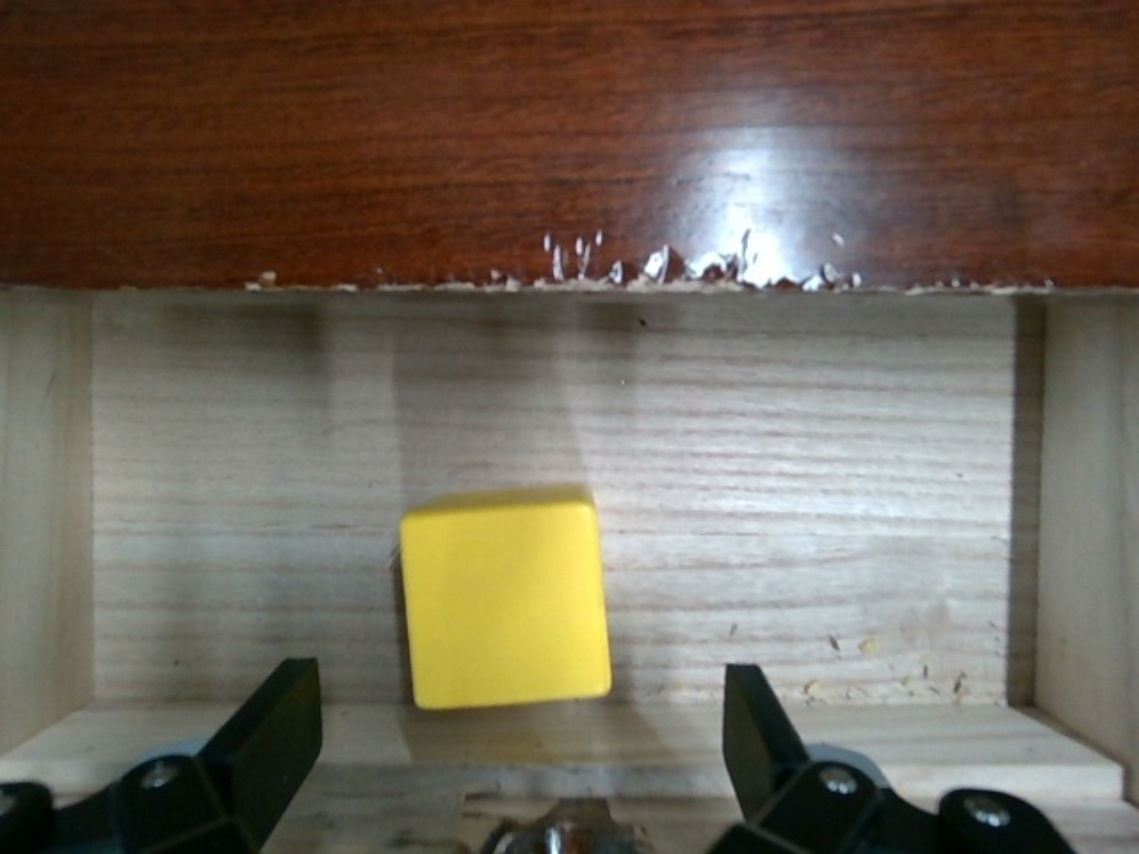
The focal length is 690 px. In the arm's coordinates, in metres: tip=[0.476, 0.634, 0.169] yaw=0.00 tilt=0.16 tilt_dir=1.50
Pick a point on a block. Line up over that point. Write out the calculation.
Block: pixel (508, 604)
Going straight down, the gripper lands at: (529, 673)
Error right in the picture ≈ -0.005 m
Error up in the picture ≈ 0.017 m
Picture right, in the arm's axes = (cos(yaw), sin(yaw)) = (cos(0.00), sin(0.00)) = (1.000, 0.000)
Picture up, in the arm's axes = (-sin(yaw), cos(yaw)) = (0.000, 1.000)
Move = error right × picture right + error up × picture up = -0.005 × (1.000, 0.000) + 0.017 × (0.000, 1.000) = (-0.005, 0.017) m
Goal = tip + move = (0.476, 0.634) + (-0.005, 0.017) = (0.471, 0.651) m
Length of the move = √((-0.005)² + 0.017²) = 0.018 m
Lined up before the move (within 0.02 m)? 0.018 < 0.02, so yes
